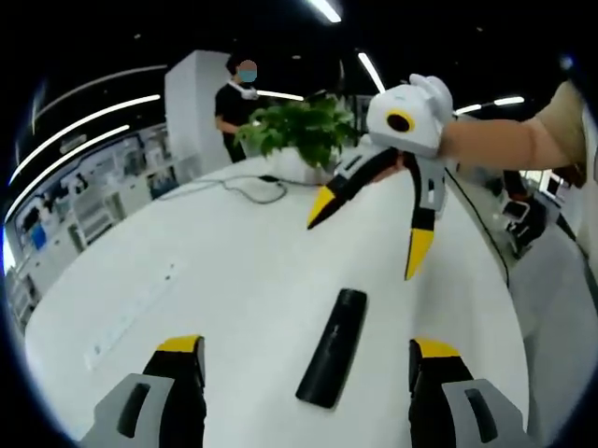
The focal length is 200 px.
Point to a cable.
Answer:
[249, 189]

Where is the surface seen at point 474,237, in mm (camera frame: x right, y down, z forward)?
(401, -7, 357)

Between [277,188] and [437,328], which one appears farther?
[277,188]

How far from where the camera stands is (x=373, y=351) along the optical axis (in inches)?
7.44

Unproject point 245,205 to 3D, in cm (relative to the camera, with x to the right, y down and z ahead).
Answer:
(-18.1, -9.9, 53.6)

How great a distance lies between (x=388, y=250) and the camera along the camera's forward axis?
340 mm

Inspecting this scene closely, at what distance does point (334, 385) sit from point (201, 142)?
3095 millimetres

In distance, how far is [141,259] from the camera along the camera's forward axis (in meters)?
0.34

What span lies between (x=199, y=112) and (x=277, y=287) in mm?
3033

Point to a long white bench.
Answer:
[133, 318]

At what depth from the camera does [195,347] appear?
76 millimetres

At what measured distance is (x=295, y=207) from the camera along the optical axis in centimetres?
50.4

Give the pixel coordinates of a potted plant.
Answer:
(301, 131)

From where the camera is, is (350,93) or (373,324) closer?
(373,324)

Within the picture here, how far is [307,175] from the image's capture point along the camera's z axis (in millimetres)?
636

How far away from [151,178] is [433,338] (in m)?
3.41

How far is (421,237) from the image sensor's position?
0.16 m

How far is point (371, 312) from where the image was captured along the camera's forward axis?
23.5 centimetres

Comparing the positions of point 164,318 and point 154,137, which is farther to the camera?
point 154,137

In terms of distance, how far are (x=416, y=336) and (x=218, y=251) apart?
361 mm
